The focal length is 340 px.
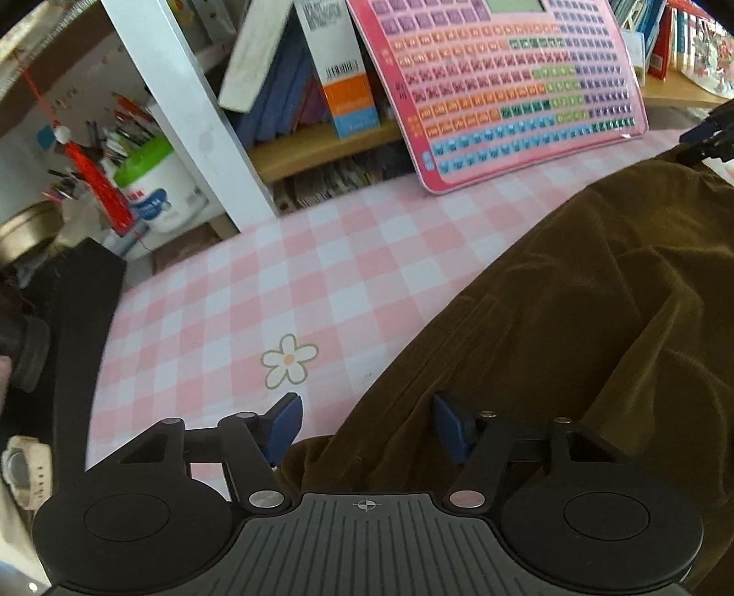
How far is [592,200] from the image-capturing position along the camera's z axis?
0.197 metres

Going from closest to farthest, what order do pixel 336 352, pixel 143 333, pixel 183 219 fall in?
pixel 336 352 < pixel 143 333 < pixel 183 219

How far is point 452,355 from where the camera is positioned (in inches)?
6.48

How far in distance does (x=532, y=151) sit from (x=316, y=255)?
8.36 inches

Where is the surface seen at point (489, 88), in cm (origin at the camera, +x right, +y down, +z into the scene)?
(10.2, -19.1, 22.8)

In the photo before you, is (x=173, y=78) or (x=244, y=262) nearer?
(x=173, y=78)

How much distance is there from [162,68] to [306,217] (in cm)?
18.4

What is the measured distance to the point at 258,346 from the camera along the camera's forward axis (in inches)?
8.88

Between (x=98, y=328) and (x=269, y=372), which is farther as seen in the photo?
(x=98, y=328)

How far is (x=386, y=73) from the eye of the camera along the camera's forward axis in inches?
8.38

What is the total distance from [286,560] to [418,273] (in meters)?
0.201

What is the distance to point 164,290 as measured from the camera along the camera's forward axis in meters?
0.295

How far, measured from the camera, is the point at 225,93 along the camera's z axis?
192mm

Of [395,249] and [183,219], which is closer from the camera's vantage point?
[395,249]

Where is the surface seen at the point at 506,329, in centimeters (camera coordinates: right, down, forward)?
(7.2, 0.7, 17.0)

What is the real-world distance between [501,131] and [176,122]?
0.869ft

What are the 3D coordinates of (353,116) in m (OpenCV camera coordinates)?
(-0.013, -0.178, 0.268)

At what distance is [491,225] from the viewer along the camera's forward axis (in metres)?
0.235

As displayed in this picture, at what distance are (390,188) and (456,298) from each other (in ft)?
0.476

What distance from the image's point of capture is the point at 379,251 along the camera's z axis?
247 millimetres

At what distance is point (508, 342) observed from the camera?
166 millimetres

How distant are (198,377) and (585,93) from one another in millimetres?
429

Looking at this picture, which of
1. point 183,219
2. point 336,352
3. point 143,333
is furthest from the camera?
point 183,219
